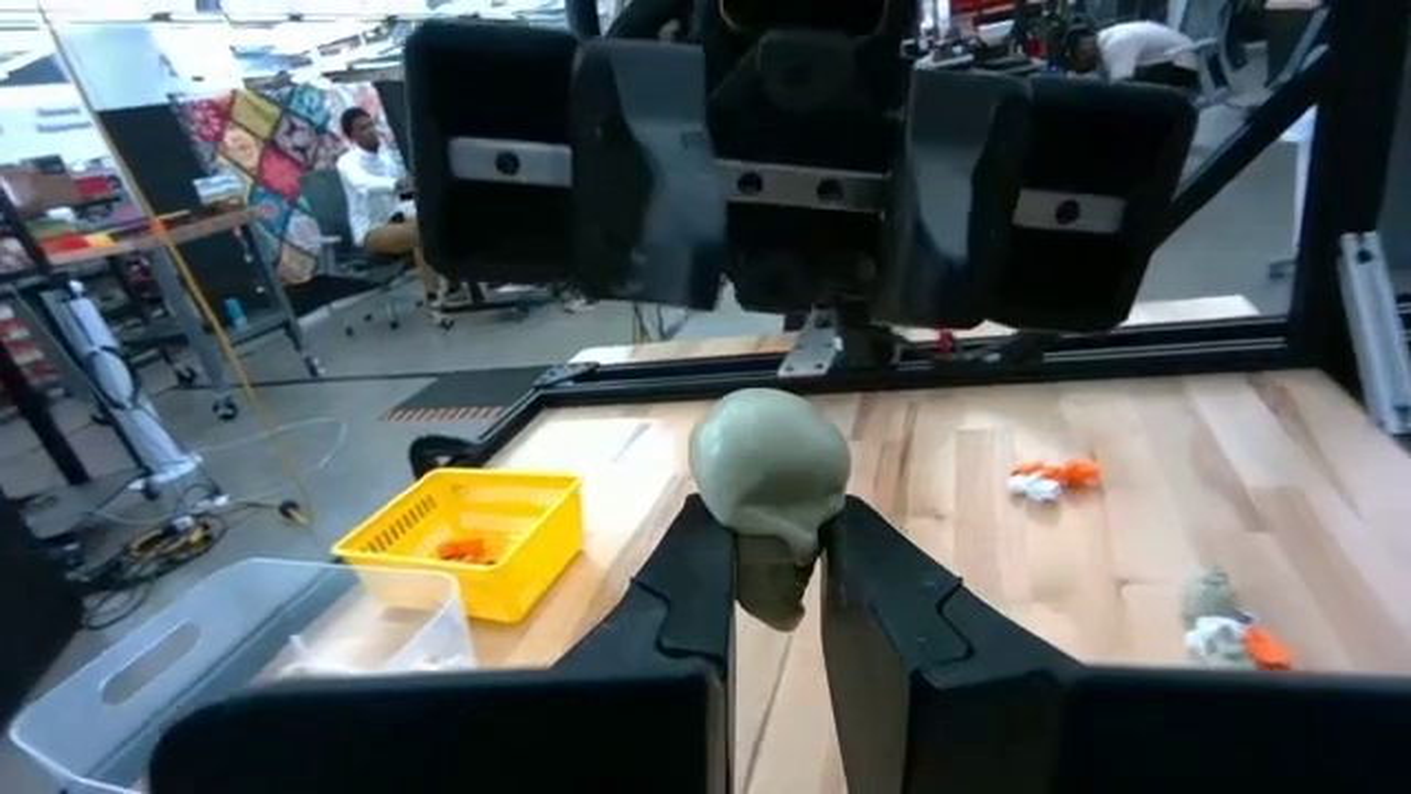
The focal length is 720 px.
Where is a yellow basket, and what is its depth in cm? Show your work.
Location: (516, 508)
Edge pixels: (336, 545), (580, 545)
Span in pixels = 580 - 336 = 244 px
Actual span ≈ 17.2 cm
Depth = focal length · actual span / span in pixels = 720 · 17.2 / 244 = 50.8 cm
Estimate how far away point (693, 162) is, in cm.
13.8
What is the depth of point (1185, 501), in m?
0.45
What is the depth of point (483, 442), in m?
0.71
